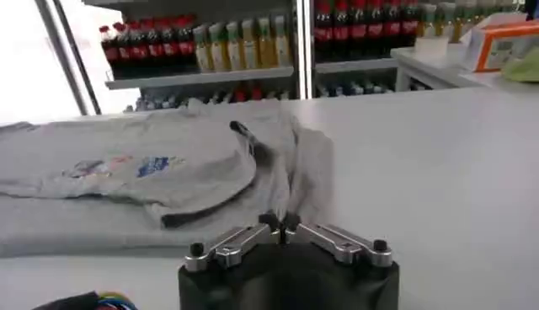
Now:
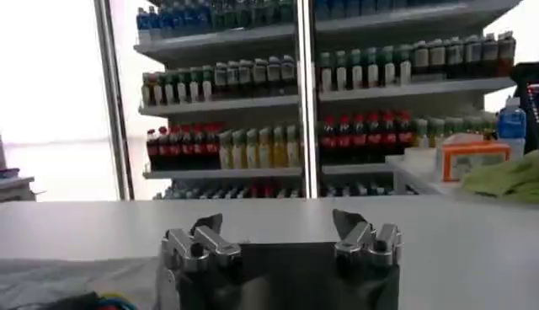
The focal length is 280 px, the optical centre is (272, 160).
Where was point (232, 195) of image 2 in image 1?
[214, 101]
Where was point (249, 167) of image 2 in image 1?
[233, 68]
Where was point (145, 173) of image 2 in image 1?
[107, 83]
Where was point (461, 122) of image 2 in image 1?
[473, 6]
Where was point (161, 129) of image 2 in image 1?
[116, 25]
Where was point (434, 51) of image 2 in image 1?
out of view
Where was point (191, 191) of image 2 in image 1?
[167, 100]
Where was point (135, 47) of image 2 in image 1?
out of view
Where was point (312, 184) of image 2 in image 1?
[308, 85]
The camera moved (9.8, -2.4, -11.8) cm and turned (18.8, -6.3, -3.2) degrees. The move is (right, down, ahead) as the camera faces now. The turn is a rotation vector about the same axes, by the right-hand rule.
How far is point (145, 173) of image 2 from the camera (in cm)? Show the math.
Same point in image 1: (107, 83)
Lens distortion: small
With the camera's turn undone = (107, 83) rotated by (-18.8, 6.3, 3.2) degrees = (153, 171)
Parallax in x = 153 - 145 = 8 px, too small to triangulate
Depth ≈ 156.0 cm
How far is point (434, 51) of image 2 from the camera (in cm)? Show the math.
Same point in image 1: out of view, so can't triangulate
Depth ≈ 127.3 cm
